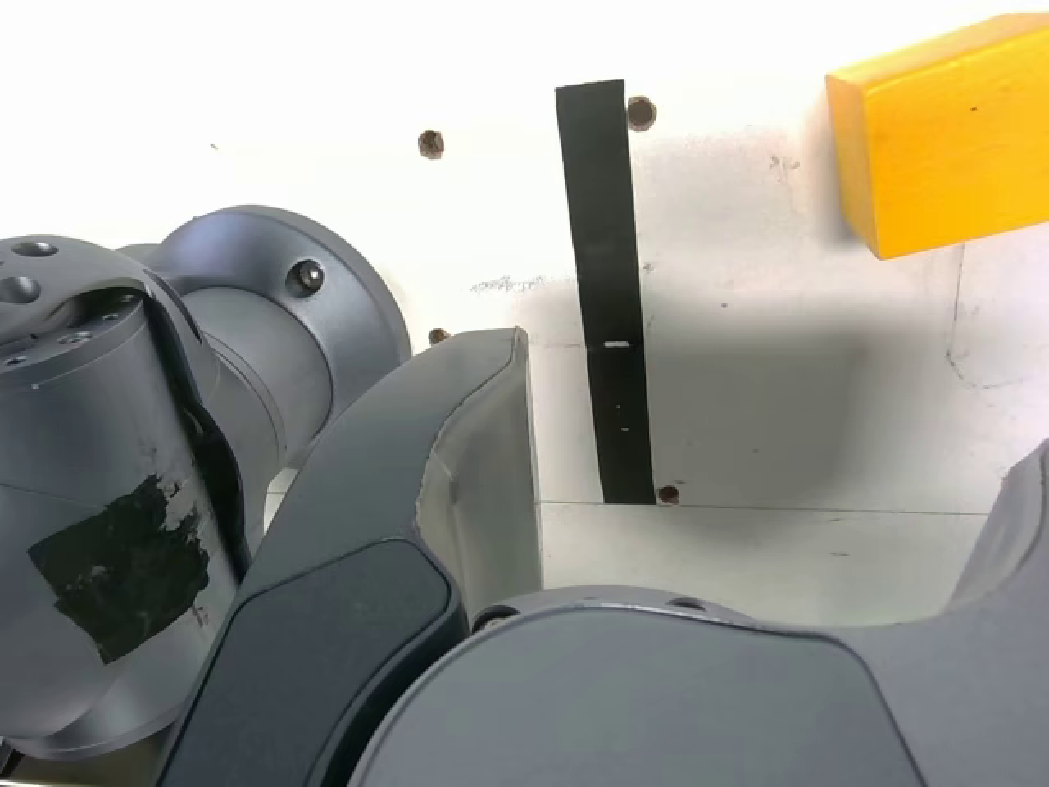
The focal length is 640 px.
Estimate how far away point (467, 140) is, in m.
0.20
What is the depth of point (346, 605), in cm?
6.8
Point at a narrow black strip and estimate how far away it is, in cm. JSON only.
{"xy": [602, 281], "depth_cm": 20.9}
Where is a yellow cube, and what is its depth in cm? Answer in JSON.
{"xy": [944, 131], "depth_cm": 13.4}
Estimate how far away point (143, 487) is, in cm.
14.5
